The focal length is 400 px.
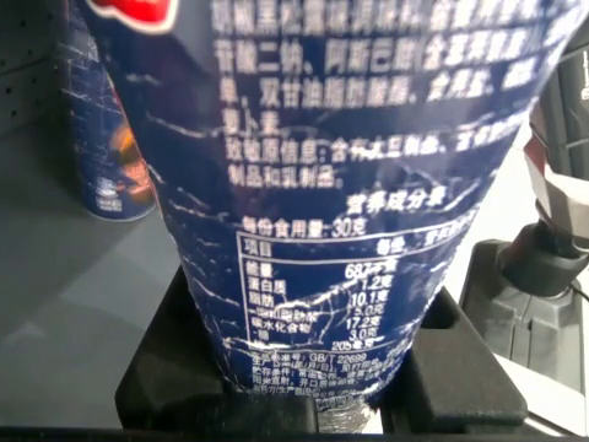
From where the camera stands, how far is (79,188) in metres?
0.335

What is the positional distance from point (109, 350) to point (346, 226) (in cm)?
25.7

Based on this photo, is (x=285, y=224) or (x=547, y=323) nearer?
(x=285, y=224)

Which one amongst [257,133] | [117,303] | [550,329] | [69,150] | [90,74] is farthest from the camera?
[550,329]

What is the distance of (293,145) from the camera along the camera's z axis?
4.2cm

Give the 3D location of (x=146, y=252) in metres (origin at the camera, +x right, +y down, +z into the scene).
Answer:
(-0.119, 0.025, 0.315)

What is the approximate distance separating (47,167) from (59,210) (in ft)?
0.170

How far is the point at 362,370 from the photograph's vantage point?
71mm

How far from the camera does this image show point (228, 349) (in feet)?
0.226

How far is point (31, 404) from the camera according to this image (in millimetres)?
219

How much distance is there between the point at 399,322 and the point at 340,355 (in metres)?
0.011

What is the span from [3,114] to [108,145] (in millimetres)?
149

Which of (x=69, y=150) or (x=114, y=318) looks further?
(x=69, y=150)

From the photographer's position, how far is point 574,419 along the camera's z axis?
40.1 cm

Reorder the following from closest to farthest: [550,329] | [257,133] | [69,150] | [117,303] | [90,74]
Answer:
[257,133] → [90,74] → [117,303] → [69,150] → [550,329]

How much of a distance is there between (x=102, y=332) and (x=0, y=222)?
0.408 feet

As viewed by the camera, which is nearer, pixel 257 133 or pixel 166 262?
pixel 257 133

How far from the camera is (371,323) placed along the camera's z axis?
6.2cm

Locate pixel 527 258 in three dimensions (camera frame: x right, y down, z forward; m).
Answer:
(0.266, 0.043, 0.480)

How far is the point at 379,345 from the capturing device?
0.067 meters

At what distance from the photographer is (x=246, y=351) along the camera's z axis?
0.220ft

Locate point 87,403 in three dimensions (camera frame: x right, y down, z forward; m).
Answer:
(-0.124, 0.110, 0.230)

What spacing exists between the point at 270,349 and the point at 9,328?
0.256 m
